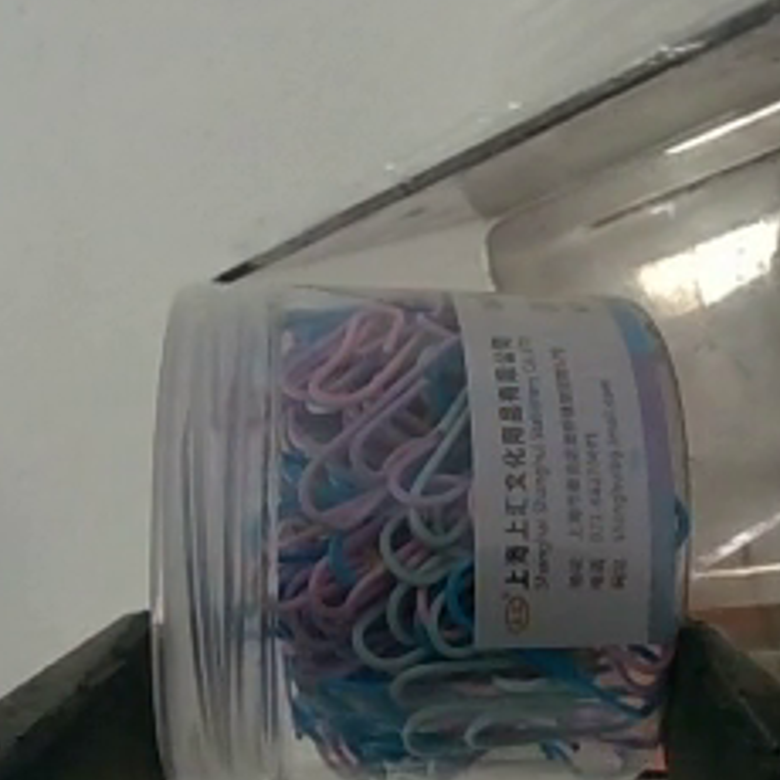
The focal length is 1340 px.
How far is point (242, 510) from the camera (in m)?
0.126
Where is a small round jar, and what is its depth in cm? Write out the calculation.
Pixel: (418, 490)
Edge pixels: (154, 537), (686, 537)
Size in the image = 686 − 154 = 532 px
Physical size ≈ 5.1 cm
Depth = focal length × physical size / size in the image = 1340 × 5.1 / 532 = 12.8 cm
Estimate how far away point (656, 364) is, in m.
0.136
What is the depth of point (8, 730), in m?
0.105
